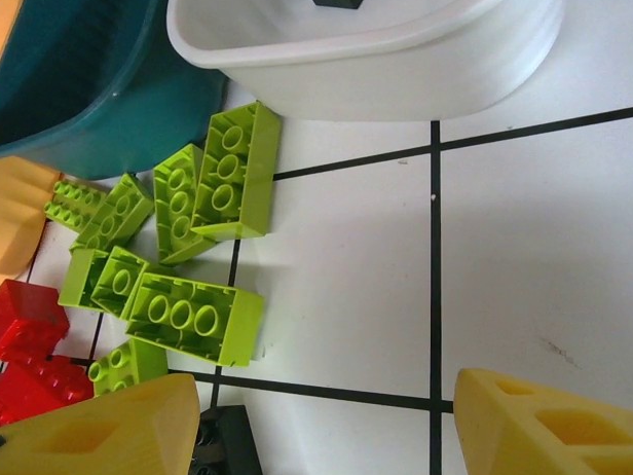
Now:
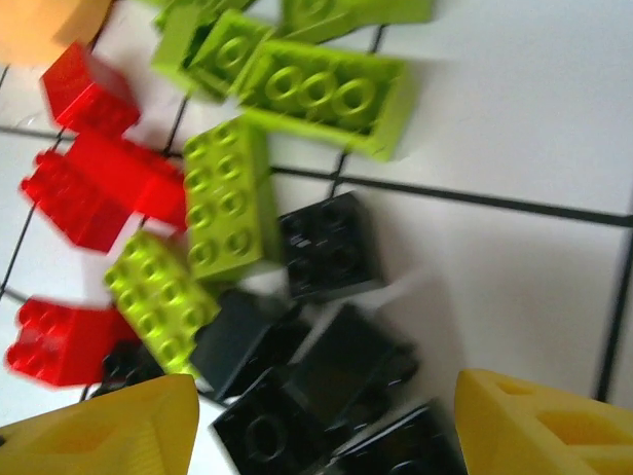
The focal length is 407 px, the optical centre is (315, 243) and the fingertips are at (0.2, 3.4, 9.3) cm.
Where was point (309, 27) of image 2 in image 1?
[180, 250]
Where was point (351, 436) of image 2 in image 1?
out of view
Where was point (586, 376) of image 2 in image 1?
out of view
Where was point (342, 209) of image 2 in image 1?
[204, 427]
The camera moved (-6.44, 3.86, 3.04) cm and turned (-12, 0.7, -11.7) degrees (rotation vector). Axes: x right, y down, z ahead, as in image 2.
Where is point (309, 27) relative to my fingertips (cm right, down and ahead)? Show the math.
In image 1: (180, 250)
Lens distortion: small
Corrected for the turn = (180, 250) rotated by (12, -0.7, 11.7) degrees = (181, 135)
Parallax in x = 181 − 309 = -128 px
Pixels from centre = 181 − 315 = -134 px
Depth = (focal length × move right − pixels from centre × move ahead) / parallax = (407 × (-6.44) − (-134) × 3.04) / (-128) = (-2621.08 − (-407.36)) / (-128) = -2213.72 / (-128) = 17.3 cm
Right of the camera = (x − centre x) × depth / focal length = (309 − 315) × 17.3 / 407 = -0.3 cm
Down from the camera = (y − centre y) × depth / focal length = (27 − 243) × 17.3 / 407 = -9.2 cm
Offset = (right, down, depth) − fingertips = (-0.3, -9.2, 17.3) − (0.2, 3.4, 9.3) = (-0.5, -12.6, 8.0) cm
Would the fingertips close on that exact spot? no
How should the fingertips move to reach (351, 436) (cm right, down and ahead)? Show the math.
In image 1: out of view, so can't triangulate
Depth by eye ≈ 12.0 cm
Right of the camera = (x − centre x) × depth / focal length = (351 − 315) × 12.0 / 407 = 1.1 cm
Down from the camera = (y − centre y) × depth / focal length = (436 − 243) × 12.0 / 407 = 5.7 cm
Offset = (right, down, depth) − fingertips = (1.1, 5.7, 12.0) − (0.2, 3.4, 9.3) = (0.9, 2.3, 2.7) cm
Would the fingertips close on that exact spot? no
